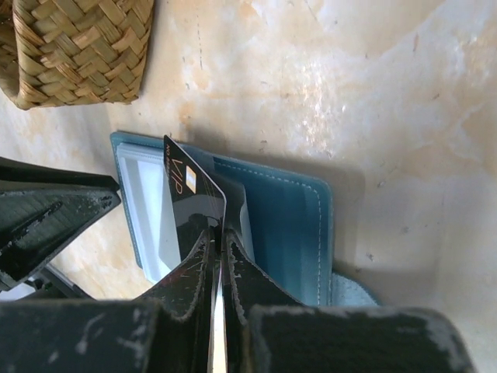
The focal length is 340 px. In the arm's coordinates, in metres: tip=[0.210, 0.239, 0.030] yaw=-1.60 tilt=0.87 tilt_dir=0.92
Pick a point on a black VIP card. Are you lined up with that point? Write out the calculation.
Black VIP card: pixel (198, 196)
Spot straight below the gripper: (249, 220)
Error right in the image: about -0.010 m
Error up in the image: about 0.017 m
Image right, in the arm's axes = (cos(yaw), sin(yaw)) = (cos(-1.60), sin(-1.60)) = (-0.029, -1.000)
Image up, in the arm's axes = (-sin(yaw), cos(yaw)) = (1.000, -0.029)
Move = error right * image right + error up * image up = -0.010 * (-0.029, -1.000) + 0.017 * (1.000, -0.029) = (0.017, 0.010) m
New position = tip + move = (0.210, 0.239) + (0.017, 0.010) = (0.227, 0.249) m
Distance to move = sqrt(0.017^2 + 0.010^2) = 0.01972 m
Lined up (within 0.02 m)? 0.01972 < 0.02, so yes
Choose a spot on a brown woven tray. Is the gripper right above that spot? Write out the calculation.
Brown woven tray: pixel (58, 48)
Spot straight below the gripper: (249, 220)
Error right in the image: about -0.056 m
Error up in the image: about 0.076 m
Image right, in the arm's axes = (cos(yaw), sin(yaw)) = (cos(-1.60), sin(-1.60)) = (-0.029, -1.000)
Image up, in the arm's axes = (-sin(yaw), cos(yaw)) = (1.000, -0.029)
Move = error right * image right + error up * image up = -0.056 * (-0.029, -1.000) + 0.076 * (1.000, -0.029) = (0.078, 0.054) m
New position = tip + move = (0.210, 0.239) + (0.078, 0.054) = (0.288, 0.293) m
Distance to move = sqrt(0.078^2 + 0.054^2) = 0.095 m
Lined up (within 0.02 m)? 0.095 >= 0.02, so no
